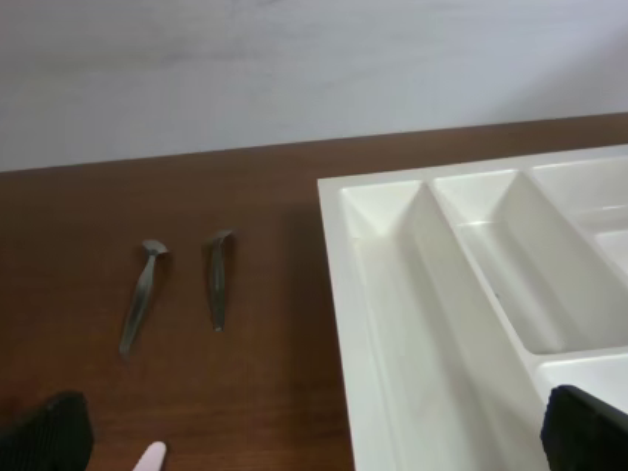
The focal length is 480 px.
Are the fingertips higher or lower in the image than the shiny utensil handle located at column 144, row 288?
lower

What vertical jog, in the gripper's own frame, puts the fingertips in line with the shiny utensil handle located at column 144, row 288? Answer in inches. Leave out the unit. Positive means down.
5

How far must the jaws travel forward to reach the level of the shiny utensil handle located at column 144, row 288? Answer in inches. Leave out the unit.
11

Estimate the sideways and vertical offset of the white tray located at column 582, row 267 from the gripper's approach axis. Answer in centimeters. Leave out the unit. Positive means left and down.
[-18, 8]

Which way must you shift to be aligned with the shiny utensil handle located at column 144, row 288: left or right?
left

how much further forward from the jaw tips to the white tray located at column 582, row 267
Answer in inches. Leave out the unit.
8

